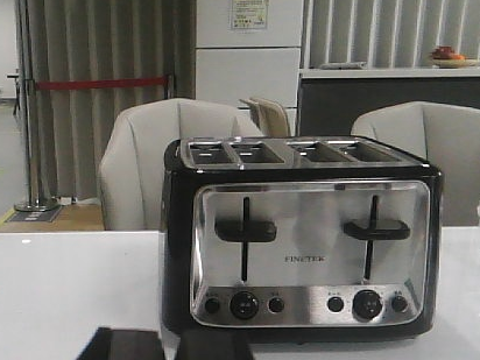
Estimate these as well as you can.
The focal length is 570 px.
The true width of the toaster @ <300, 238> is 25.2 centimeters.
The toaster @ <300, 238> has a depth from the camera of 52.2 centimeters.
